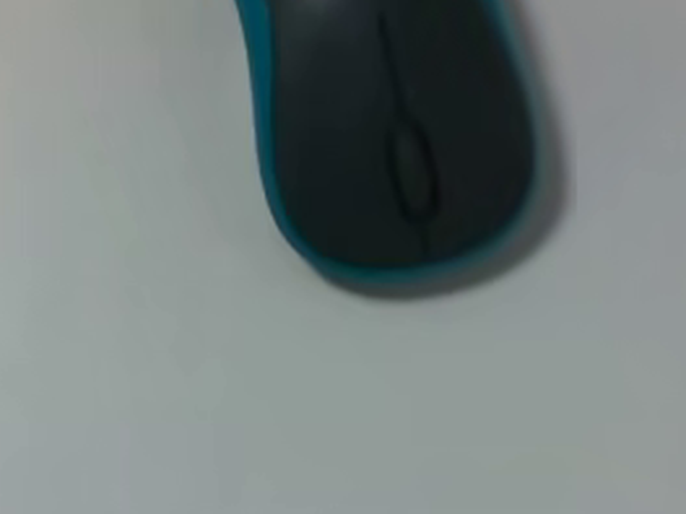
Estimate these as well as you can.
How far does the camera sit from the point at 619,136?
0.348 metres
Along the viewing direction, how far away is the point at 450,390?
0.332 metres
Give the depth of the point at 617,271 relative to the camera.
0.341 metres
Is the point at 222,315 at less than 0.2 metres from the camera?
no
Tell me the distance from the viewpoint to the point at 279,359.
0.331 metres
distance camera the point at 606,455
0.331 metres
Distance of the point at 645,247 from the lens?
0.342 metres
